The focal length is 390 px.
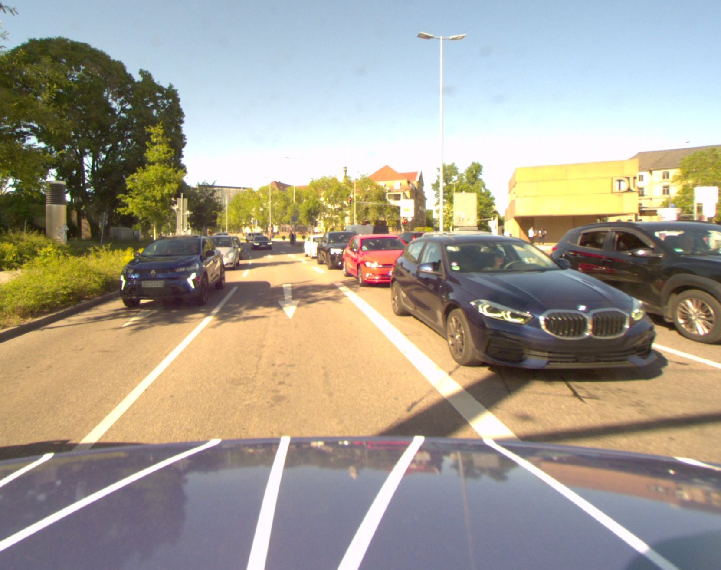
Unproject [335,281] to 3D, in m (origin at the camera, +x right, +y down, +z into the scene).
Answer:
(-0.96, -0.13, 13.33)

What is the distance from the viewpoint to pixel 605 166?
3869 centimetres

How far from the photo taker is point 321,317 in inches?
313

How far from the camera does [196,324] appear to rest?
718 centimetres

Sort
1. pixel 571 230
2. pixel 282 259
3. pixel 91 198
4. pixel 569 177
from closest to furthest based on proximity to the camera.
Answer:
pixel 282 259
pixel 91 198
pixel 569 177
pixel 571 230

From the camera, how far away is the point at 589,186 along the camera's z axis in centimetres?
3920

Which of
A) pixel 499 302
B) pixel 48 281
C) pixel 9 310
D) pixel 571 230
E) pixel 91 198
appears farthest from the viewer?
pixel 571 230

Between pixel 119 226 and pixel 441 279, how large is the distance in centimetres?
5220

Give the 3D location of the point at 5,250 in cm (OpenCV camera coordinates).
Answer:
(-1480, -132, 1398)

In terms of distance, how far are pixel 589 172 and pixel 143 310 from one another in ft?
134

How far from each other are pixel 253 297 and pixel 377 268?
3361 millimetres

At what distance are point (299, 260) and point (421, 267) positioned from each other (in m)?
17.7

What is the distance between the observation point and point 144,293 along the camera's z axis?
290 inches

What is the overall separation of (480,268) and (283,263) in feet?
51.1

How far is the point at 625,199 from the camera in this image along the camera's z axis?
38652mm

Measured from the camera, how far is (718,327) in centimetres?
560

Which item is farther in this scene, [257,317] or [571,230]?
[571,230]

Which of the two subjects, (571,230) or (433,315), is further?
(571,230)

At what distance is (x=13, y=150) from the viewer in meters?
5.23

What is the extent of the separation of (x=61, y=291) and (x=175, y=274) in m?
2.65

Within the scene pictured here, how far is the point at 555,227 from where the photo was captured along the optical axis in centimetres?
4361

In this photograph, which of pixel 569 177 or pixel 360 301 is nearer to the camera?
pixel 360 301

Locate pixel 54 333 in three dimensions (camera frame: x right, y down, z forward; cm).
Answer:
(-548, 91, 631)
